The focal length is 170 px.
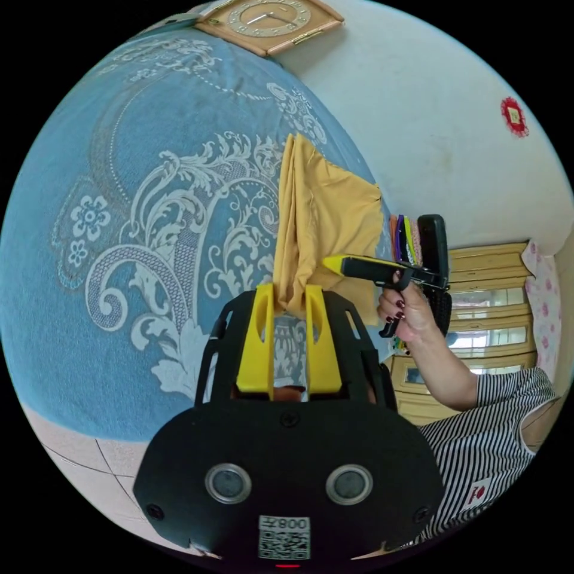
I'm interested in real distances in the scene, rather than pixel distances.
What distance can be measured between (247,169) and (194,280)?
0.154 meters

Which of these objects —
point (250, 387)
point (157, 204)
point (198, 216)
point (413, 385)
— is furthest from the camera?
point (413, 385)

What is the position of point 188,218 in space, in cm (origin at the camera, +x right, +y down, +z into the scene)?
(-9.0, -6.5, 12.6)

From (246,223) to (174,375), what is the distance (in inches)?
6.43

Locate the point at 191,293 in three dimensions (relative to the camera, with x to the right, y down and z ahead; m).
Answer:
(-0.081, 0.001, 0.127)

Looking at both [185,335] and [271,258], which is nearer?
[185,335]

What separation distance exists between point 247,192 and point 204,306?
13.8 centimetres

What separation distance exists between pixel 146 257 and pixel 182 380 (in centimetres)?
10.2

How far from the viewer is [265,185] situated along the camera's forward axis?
0.650ft

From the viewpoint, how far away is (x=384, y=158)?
2.015ft

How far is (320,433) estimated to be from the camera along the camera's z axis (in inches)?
1.66

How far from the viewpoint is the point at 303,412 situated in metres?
0.048

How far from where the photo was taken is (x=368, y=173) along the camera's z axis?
65.5 centimetres

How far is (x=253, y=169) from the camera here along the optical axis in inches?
7.19

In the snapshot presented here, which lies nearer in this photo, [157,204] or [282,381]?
[157,204]

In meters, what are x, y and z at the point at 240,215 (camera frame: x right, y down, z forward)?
(-0.053, -0.083, 0.168)

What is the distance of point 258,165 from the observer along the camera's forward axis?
0.189 m

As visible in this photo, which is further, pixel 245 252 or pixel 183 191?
pixel 245 252

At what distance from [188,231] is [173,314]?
71 mm

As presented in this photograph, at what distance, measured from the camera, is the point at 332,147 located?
384mm

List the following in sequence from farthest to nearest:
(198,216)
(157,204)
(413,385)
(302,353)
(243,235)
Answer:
1. (413,385)
2. (302,353)
3. (243,235)
4. (198,216)
5. (157,204)

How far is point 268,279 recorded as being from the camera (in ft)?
0.632

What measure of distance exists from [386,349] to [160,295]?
2.480 ft
